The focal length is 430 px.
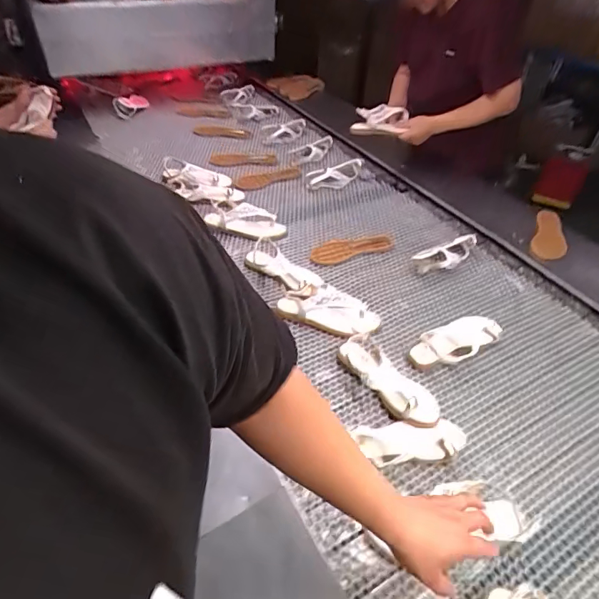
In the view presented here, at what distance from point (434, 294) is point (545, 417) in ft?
1.184

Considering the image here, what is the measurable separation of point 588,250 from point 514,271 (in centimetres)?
30.4

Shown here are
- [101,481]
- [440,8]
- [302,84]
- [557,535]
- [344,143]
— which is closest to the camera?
[101,481]

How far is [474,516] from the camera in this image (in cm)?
53.9

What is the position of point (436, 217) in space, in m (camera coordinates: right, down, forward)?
(0.422, -0.253, 1.313)

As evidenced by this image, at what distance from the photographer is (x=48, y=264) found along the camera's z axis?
0.145 metres

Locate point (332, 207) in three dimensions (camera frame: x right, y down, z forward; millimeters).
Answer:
(116, -320, 1482)

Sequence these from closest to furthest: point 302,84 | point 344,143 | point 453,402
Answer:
1. point 453,402
2. point 344,143
3. point 302,84

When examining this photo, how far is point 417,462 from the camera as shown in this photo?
0.723 meters

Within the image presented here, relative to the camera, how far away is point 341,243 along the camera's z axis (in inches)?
47.05

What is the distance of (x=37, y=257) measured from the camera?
143 millimetres

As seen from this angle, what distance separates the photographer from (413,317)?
102.3 centimetres

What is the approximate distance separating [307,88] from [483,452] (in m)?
1.900

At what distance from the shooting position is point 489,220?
148.5 cm

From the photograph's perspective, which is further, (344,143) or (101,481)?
(344,143)

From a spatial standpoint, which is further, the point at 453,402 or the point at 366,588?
the point at 453,402

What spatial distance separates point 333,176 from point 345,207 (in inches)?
4.52

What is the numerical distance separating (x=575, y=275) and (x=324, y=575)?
1080mm

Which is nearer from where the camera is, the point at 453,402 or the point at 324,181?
the point at 453,402

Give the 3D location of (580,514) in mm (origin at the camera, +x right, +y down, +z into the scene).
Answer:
(449, 343, 680)

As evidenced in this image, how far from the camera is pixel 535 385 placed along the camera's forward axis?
0.874m

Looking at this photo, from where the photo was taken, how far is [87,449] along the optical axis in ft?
0.516

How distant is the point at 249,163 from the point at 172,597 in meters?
1.535
